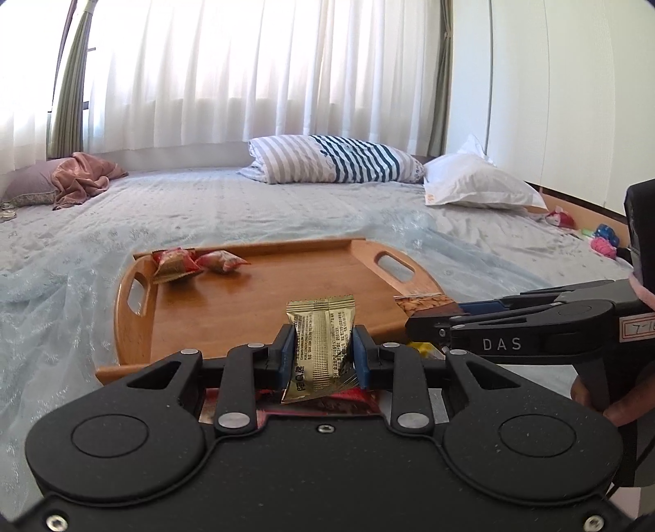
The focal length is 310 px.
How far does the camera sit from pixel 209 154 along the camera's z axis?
1.558 m

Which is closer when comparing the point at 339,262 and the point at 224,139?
the point at 339,262

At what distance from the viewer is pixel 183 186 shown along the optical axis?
104.4cm

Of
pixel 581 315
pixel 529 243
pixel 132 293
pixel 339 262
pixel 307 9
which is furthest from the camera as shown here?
pixel 307 9

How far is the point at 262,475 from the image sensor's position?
4.4cm

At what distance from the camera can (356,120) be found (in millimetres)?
1756

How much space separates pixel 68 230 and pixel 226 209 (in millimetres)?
417

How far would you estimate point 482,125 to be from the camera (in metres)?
1.456

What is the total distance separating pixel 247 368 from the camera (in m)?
0.086

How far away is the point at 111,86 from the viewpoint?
1170 mm

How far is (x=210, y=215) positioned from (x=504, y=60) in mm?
1657

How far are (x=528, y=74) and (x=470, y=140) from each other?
0.556m

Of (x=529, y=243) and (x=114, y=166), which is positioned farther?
(x=114, y=166)

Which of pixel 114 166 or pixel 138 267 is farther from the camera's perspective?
pixel 114 166

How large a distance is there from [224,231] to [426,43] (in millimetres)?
2032

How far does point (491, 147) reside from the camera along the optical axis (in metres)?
1.427

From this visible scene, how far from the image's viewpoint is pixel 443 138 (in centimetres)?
185.2

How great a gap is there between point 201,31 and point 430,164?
150.7 centimetres

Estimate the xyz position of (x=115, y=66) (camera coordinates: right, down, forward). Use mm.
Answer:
(-1160, -1058, 1127)

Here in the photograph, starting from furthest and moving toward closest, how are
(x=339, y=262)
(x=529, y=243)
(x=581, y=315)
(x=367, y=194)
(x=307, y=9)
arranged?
1. (x=307, y=9)
2. (x=367, y=194)
3. (x=529, y=243)
4. (x=339, y=262)
5. (x=581, y=315)

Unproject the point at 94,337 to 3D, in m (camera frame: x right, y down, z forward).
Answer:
(-0.220, 0.075, 0.222)

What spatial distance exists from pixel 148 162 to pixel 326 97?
1.098 meters

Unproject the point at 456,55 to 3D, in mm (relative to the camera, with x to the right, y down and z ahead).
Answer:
(835, -1302, 1522)
